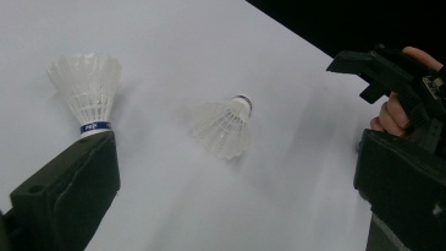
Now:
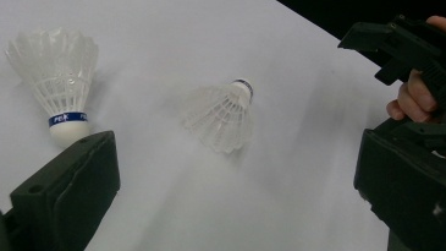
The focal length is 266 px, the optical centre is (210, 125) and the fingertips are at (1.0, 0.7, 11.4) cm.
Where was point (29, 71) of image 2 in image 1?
[67, 87]
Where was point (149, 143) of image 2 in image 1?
[162, 149]
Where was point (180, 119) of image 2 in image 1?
[188, 128]
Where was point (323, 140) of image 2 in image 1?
[314, 150]
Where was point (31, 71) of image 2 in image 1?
[68, 87]
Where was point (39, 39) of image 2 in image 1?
[76, 61]
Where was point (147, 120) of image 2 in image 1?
[160, 129]
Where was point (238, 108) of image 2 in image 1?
[238, 120]
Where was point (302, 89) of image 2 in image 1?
[297, 104]
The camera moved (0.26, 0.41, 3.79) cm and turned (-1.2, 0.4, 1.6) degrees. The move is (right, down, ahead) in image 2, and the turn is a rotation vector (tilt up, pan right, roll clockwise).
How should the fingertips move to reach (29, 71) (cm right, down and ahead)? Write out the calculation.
Same point in image 1: (67, 87)
Lens distortion: small
With the camera's turn undone = (67, 87) rotated by (1.2, -0.4, -1.6) degrees = (63, 85)
Shift in x = 63 - 29 = 34 px
Pixels from centre = 63 - 210 = -147 px
Depth = (focal length × move right - pixels from centre × move ahead) / shift = (266 × 0.26 - (-147) × 3.79) / 34 = (69.16 - (-557.13)) / 34 = 626.29 / 34 = 18.4 cm
Right of the camera = (x - centre x) × depth / focal length = (29 - 210) × 18.4 / 266 = -12.5 cm
Down from the camera = (y - centre y) × depth / focal length = (71 - 125) × 18.4 / 266 = -3.7 cm
From the fingertips = (right, down, depth) - fingertips = (-12.5, -3.7, 18.4) - (1.0, 0.7, 11.4) = (-13.5, -4.4, 7.0) cm
Between the fingers? no
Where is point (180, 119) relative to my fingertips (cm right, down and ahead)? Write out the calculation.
Same point in image 1: (188, 128)
Lens distortion: small
With the camera's turn undone = (188, 128) rotated by (1.2, -0.4, -1.6) degrees = (186, 123)
Shift in x = 186 - 180 = 6 px, too small to triangulate
Depth by eye ≈ 24.6 cm
Right of the camera = (x - centre x) × depth / focal length = (180 - 210) × 24.6 / 266 = -2.8 cm
Down from the camera = (y - centre y) × depth / focal length = (119 - 125) × 24.6 / 266 = -0.6 cm
From the fingertips = (right, down, depth) - fingertips = (-2.8, -0.6, 24.6) - (1.0, 0.7, 11.4) = (-3.8, -1.3, 13.2) cm
Between the fingers? no
